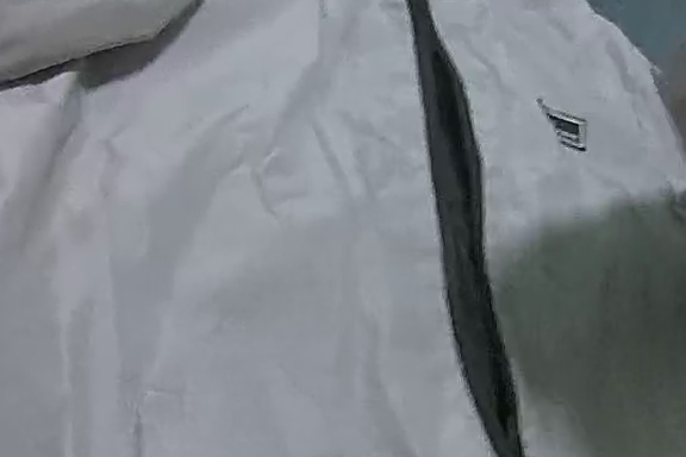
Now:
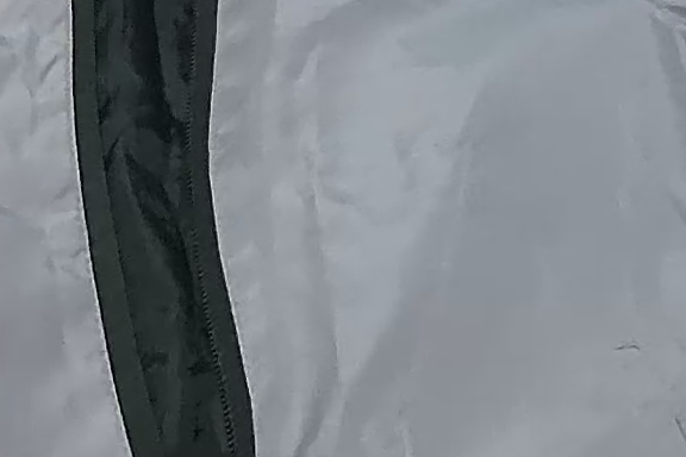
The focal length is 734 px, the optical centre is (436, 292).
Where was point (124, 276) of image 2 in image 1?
[464, 310]
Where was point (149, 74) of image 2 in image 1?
[469, 195]
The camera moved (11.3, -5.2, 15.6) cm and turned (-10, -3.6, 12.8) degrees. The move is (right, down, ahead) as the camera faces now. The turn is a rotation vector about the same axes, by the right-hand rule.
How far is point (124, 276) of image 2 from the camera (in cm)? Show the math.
Same point in image 1: (464, 310)
Lens distortion: too large to triangulate
Estimated depth ≈ 18.4 cm
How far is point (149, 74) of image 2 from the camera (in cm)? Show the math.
Same point in image 1: (469, 195)
Lens distortion: too large to triangulate
Estimated depth ≈ 21.3 cm
